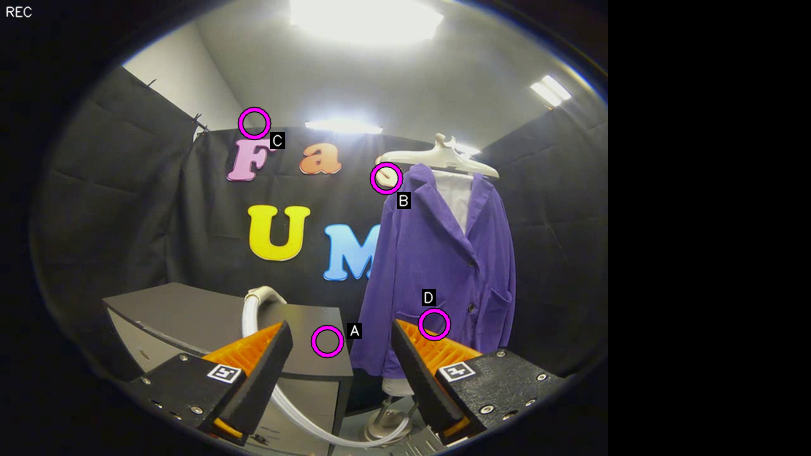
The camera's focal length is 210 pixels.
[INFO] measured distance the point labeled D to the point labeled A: 24.3 centimeters
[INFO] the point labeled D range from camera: 33.3 centimeters
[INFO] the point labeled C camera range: 277.9 centimeters
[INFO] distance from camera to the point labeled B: 103.2 centimeters
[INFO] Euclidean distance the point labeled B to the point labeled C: 263.7 centimeters
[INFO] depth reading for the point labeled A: 29.7 centimeters
